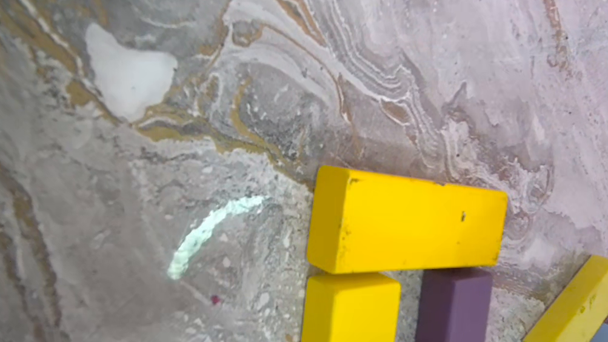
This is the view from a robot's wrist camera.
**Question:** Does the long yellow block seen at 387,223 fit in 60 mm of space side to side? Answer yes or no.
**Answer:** Yes

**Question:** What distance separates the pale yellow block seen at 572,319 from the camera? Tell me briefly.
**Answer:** Roughly 226 mm from the viewpoint.

